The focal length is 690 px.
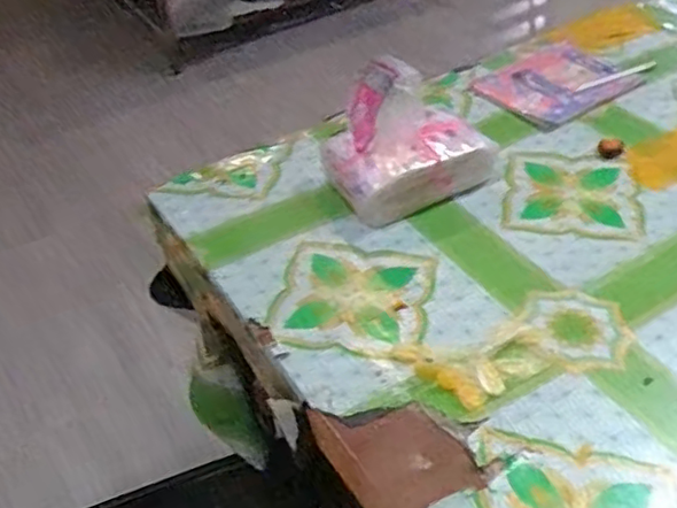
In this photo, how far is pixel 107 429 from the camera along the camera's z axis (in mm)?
1388

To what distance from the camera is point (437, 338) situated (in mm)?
624

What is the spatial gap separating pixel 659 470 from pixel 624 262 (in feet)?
0.799

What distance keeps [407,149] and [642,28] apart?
22.75 inches

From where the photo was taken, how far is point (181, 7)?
106.21 inches

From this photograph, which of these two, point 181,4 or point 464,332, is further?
point 181,4

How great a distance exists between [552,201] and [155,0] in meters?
2.277

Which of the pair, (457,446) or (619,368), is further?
(619,368)

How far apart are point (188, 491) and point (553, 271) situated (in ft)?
2.004

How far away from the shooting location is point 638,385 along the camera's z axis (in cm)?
58.7

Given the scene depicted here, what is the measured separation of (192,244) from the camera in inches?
29.95

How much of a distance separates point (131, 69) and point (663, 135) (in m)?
2.355

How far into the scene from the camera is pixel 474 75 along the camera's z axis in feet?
3.299

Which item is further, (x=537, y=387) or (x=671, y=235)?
(x=671, y=235)

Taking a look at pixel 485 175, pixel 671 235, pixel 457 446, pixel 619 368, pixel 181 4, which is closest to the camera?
pixel 457 446

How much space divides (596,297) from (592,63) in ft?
1.563

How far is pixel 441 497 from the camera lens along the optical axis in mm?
512

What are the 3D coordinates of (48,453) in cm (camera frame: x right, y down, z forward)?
(-57.4, 39.5, 137.6)

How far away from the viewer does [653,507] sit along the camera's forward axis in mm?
496

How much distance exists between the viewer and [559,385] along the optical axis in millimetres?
584

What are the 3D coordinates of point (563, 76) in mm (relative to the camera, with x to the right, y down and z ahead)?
(318, -250, 978)

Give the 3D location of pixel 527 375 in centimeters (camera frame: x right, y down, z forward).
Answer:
(16.1, 10.3, 59.3)

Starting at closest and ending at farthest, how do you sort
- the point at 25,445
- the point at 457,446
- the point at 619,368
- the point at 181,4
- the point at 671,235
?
the point at 457,446 < the point at 619,368 < the point at 671,235 < the point at 25,445 < the point at 181,4
